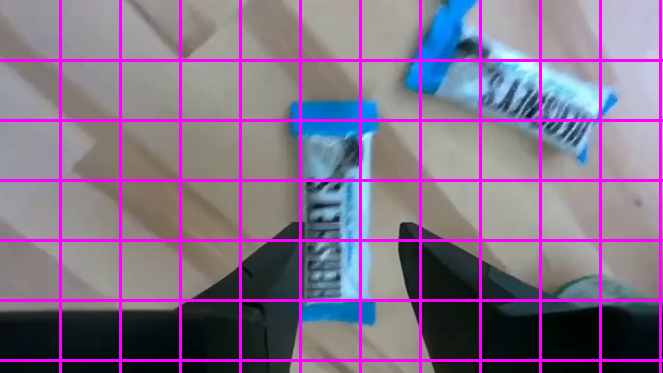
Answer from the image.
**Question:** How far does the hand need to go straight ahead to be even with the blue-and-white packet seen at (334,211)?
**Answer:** 2.3cm

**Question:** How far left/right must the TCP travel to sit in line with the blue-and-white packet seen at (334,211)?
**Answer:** 0.9cm left

